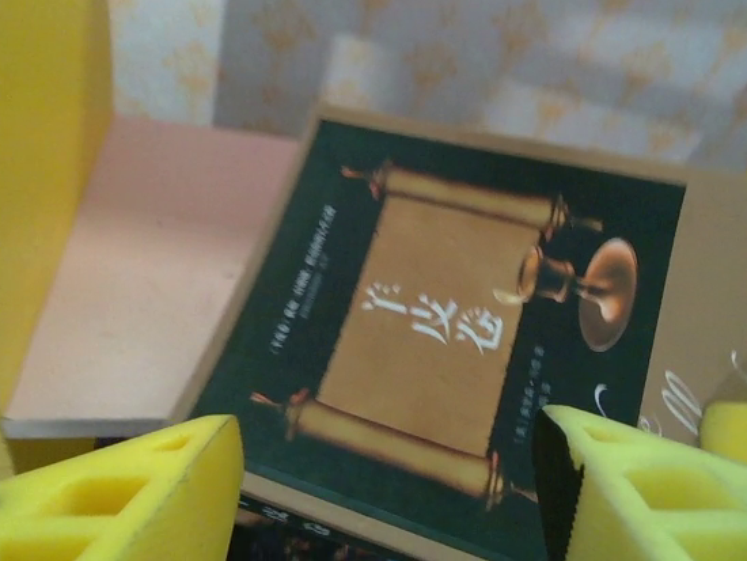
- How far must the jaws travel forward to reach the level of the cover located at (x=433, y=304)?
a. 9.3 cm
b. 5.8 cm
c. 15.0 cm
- a. 9.3 cm
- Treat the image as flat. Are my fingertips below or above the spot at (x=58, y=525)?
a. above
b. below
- a. above
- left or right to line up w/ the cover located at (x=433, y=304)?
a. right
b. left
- a. right
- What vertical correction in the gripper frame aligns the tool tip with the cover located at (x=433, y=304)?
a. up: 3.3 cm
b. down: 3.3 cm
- b. down: 3.3 cm
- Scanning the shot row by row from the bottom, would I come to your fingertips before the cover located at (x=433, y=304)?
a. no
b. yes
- b. yes
